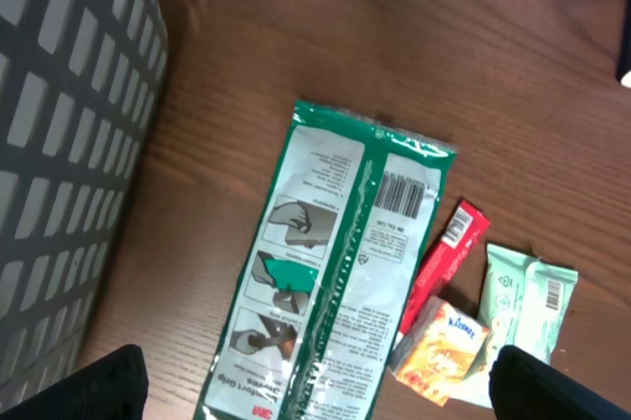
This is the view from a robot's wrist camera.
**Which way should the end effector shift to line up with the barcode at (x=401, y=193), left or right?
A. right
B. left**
A. right

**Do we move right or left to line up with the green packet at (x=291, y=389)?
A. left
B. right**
A. left

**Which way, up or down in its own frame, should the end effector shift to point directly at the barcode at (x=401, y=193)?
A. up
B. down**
B. down

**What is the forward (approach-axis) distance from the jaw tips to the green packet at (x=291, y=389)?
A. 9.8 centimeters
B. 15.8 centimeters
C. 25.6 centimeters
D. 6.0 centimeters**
B. 15.8 centimeters

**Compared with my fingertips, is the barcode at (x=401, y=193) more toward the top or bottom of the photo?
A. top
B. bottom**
A. top

